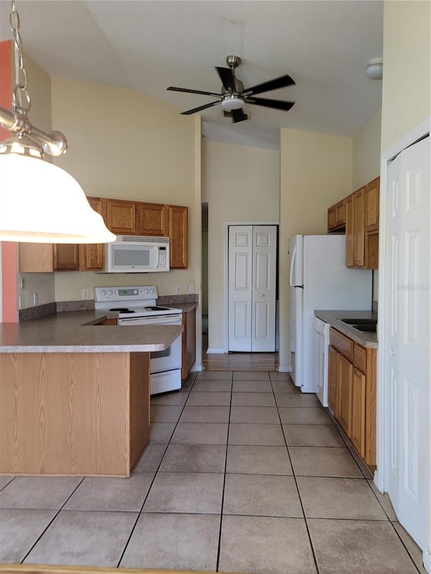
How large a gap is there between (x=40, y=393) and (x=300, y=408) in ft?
7.60

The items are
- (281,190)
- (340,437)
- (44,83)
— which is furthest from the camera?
(281,190)

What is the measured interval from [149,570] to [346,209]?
11.0ft

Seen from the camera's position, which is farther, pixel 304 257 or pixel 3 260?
pixel 304 257

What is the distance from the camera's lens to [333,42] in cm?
271

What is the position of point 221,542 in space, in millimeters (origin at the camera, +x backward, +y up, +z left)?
(-1766, -1220, -31)

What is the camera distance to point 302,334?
403 centimetres

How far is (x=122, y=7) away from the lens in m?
2.72

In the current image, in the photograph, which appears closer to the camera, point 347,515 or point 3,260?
point 347,515

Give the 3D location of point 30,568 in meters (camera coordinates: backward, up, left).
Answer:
(-1.60, -1.23, 0.80)

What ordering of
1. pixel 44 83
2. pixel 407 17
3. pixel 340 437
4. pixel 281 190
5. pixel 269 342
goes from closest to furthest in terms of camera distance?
pixel 407 17 → pixel 340 437 → pixel 44 83 → pixel 281 190 → pixel 269 342

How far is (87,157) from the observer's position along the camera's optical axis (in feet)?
13.3

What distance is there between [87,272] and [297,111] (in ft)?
9.56

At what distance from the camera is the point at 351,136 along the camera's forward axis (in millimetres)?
4645

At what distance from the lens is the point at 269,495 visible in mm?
2148

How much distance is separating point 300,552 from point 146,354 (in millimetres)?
1583

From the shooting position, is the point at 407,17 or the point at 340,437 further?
the point at 340,437

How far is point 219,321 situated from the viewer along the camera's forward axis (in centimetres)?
588

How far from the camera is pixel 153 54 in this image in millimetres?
3338

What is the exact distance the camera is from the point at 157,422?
3.20 meters

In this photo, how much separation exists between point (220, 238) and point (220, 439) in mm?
3473

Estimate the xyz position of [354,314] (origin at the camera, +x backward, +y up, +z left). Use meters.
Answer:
(-3.62, -0.27, -1.36)

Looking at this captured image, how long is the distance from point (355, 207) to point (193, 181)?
7.15ft
